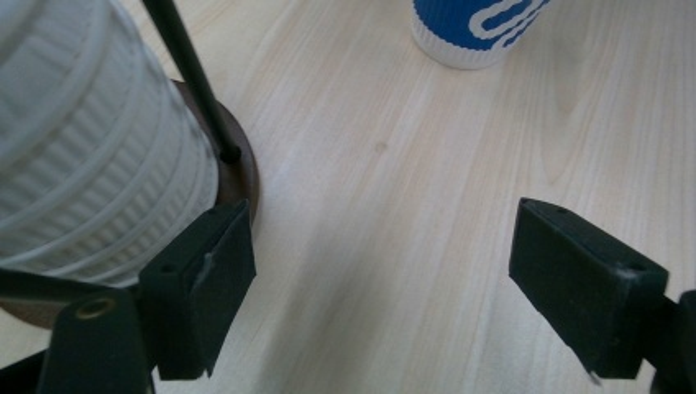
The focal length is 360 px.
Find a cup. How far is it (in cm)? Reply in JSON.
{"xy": [467, 30], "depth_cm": 16.6}
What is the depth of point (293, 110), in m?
0.172
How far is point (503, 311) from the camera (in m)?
0.145
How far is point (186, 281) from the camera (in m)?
0.064
